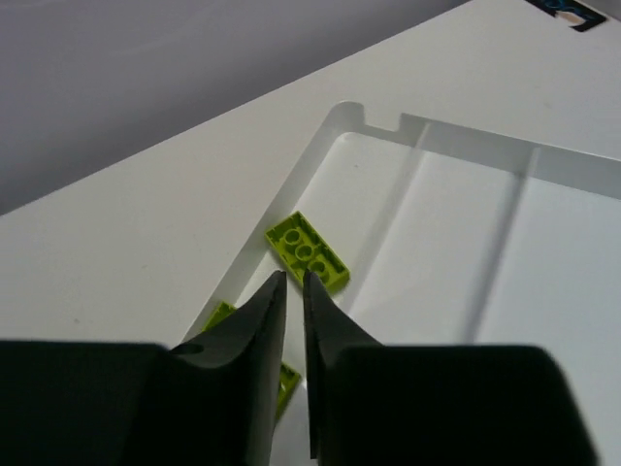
Which way to the white tray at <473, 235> from the tool tip, left or right?
Answer: Right.
Can you tell me the distance from the gripper's fingers to the lime green lego at <303, 249> in m?
Answer: 0.126 metres.
From the tips of the fingers, how far forward along the approach axis is the white tray in m?
Answer: 0.098 metres.
